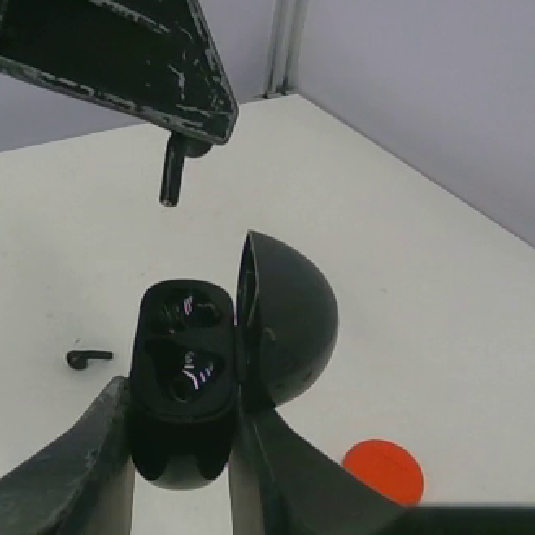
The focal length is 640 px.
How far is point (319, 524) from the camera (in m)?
0.068
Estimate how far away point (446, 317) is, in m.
0.509
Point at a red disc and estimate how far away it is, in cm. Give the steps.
Position in the image: (376, 462)
Opposite edges: (354, 447), (423, 490)
Apparent size = √((423 − 354)² + (490 − 447)²) = 81 px
Actual size ≈ 4.6 cm
Depth = focal length × actual size / apparent size = 640 × 4.6 / 81 = 36.3 cm
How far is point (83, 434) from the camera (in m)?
0.106
